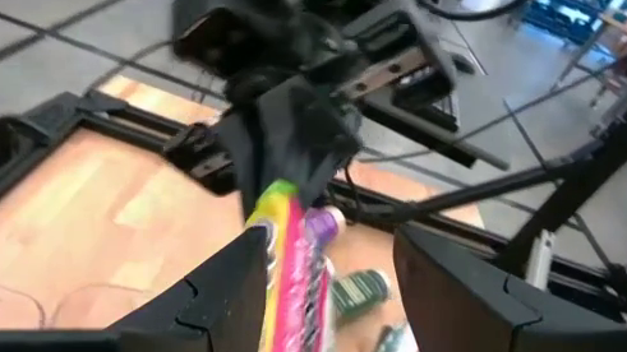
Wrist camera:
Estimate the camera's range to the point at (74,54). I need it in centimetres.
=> 220.7 cm.
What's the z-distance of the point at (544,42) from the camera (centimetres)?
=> 523.4 cm.
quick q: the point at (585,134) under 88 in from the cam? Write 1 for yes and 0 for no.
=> 0
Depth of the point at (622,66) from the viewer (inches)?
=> 174.6 in.
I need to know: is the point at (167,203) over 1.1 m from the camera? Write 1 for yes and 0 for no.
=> 0
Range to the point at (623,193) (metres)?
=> 3.358 m.
